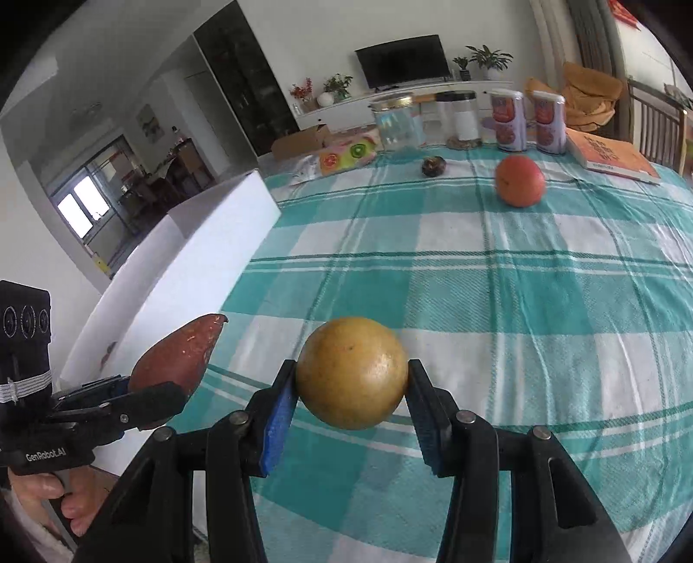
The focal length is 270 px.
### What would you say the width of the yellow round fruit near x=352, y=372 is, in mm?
Edge to edge, the yellow round fruit near x=352, y=372 spans 43 mm.

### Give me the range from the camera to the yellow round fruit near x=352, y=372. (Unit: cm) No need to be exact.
Relative to the camera, the yellow round fruit near x=352, y=372 sits at a depth of 9 cm.

